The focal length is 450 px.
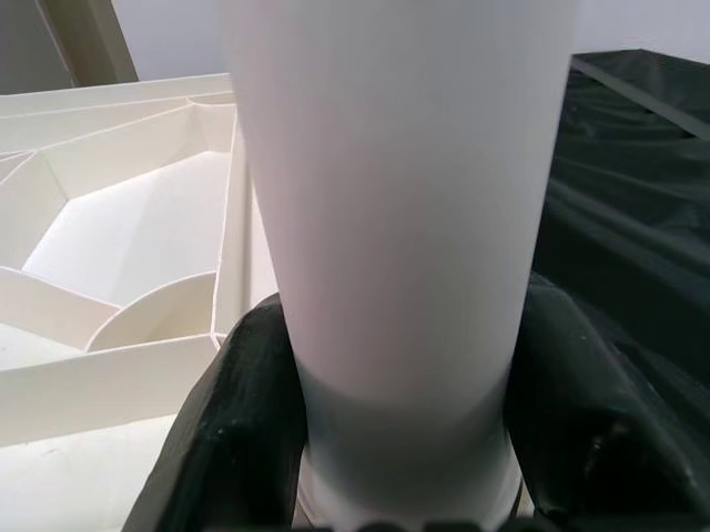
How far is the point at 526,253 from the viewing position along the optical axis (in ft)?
0.181

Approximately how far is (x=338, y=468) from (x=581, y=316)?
0.045 metres

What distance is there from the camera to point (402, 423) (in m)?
0.062

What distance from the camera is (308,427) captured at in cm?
7.1

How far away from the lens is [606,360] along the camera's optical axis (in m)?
0.059

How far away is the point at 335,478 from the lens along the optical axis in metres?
0.074

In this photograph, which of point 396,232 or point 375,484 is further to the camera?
point 375,484

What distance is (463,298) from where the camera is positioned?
0.053 meters

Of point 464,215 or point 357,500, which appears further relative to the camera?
point 357,500

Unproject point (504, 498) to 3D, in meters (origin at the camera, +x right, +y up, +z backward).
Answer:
(0.027, -0.043, -0.081)

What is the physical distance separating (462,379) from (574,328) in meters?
0.018

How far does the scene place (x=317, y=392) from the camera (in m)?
0.065

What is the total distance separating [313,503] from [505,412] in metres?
0.039

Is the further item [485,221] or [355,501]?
[355,501]

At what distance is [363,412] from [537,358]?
0.99 inches

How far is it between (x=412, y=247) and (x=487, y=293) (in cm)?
1.1

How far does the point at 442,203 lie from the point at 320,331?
22 mm

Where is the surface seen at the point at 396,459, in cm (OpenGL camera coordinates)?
(0.6, -3.0, -6.7)

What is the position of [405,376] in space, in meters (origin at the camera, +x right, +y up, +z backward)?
(0.006, -0.015, -0.057)

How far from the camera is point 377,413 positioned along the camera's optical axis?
62 mm

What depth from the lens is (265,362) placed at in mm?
63
